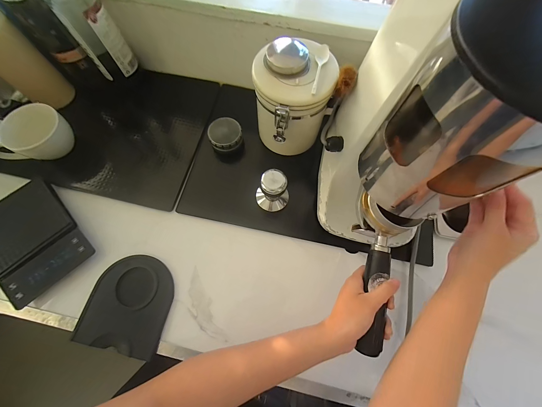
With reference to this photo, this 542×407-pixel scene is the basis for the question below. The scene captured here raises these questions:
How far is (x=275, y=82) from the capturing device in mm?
329

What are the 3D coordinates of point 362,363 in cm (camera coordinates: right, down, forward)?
(14.8, 25.9, 37.6)

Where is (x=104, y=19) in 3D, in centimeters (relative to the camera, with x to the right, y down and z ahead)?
(-26.9, -29.7, 37.6)

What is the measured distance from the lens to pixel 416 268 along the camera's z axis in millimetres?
392

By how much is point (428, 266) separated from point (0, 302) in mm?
677

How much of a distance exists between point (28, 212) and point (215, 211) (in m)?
0.302

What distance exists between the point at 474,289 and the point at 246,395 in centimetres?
28.0

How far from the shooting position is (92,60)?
1.399ft

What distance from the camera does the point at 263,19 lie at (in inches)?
14.44

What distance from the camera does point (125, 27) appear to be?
1.369ft

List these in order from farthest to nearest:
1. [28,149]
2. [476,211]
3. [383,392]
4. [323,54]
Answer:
1. [28,149]
2. [323,54]
3. [476,211]
4. [383,392]

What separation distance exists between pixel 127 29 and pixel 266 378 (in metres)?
0.593

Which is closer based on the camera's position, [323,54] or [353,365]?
[323,54]

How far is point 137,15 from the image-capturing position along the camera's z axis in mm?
399

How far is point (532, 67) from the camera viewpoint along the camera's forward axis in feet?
0.541

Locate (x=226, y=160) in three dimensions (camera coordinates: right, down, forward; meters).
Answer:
(-0.089, -0.085, 0.468)

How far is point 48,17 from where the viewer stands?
0.373m

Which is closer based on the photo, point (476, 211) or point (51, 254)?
point (476, 211)

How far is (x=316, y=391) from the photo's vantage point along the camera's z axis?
335mm

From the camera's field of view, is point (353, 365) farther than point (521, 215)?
Yes

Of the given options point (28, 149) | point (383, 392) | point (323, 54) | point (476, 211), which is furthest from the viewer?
point (28, 149)

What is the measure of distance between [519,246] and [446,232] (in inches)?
5.73

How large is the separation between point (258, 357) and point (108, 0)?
1.876 ft
